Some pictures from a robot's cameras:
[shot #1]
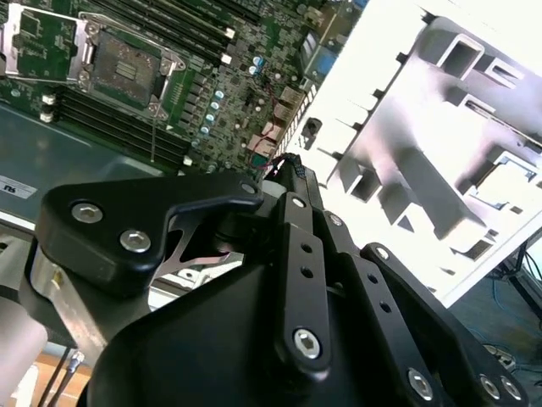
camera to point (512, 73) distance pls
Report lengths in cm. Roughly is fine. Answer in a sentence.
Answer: I'd say 31 centimeters.
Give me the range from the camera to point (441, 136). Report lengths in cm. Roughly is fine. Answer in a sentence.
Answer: That's 37 centimeters.
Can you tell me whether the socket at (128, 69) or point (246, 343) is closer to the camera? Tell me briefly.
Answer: Looks like point (246, 343).
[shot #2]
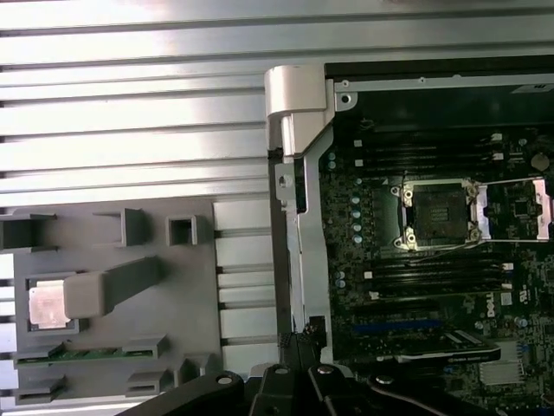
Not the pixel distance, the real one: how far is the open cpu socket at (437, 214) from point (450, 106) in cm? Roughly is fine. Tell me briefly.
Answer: Looks like 13 centimeters.
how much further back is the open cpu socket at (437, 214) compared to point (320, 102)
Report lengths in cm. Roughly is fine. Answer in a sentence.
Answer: My estimate is 15 centimeters.
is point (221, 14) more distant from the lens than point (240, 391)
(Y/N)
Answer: Y
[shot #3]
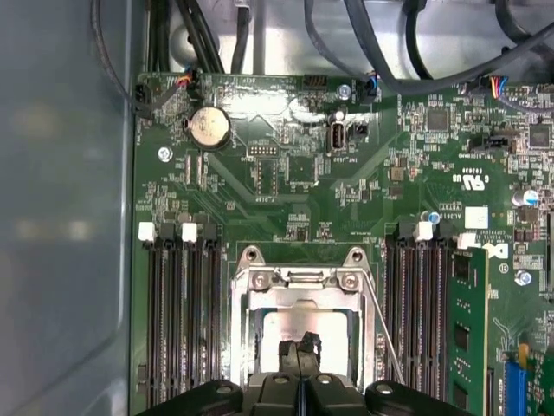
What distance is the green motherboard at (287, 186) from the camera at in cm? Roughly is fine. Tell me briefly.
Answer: 18 centimeters from the camera.
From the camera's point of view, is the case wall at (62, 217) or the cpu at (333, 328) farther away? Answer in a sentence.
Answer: The cpu is the more distant one.
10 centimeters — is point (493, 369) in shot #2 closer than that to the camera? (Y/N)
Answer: N
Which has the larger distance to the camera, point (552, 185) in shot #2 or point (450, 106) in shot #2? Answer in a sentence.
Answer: Point (552, 185) in shot #2 is more distant.
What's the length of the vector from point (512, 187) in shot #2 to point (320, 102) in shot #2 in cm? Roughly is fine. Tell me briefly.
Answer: approx 28 centimeters
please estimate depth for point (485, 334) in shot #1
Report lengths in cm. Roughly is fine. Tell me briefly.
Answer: Close to 179 centimeters.
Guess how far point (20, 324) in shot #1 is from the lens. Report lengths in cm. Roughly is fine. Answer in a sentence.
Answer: That's 39 centimeters.
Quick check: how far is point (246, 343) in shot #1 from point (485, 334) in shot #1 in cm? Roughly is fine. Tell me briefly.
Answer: Approximately 219 centimeters.
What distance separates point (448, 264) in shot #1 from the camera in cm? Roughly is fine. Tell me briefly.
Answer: About 47 centimeters.
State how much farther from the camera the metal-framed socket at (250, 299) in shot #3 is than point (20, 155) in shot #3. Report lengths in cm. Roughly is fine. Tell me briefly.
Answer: Roughly 8 centimeters.
